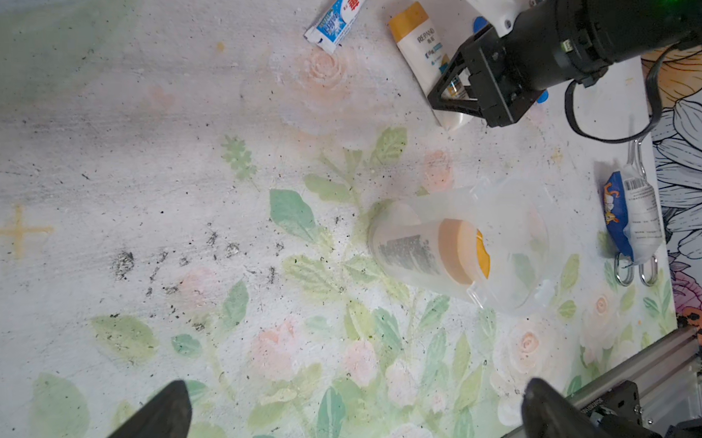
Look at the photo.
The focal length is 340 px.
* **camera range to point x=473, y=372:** 37 cm
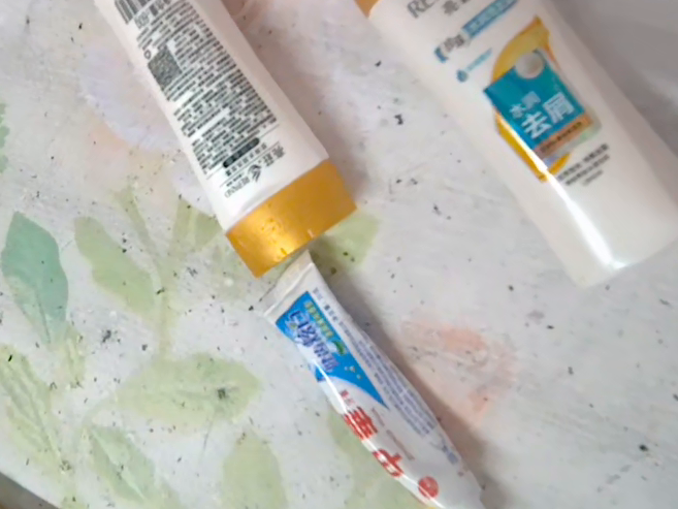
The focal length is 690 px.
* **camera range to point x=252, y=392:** 26 cm
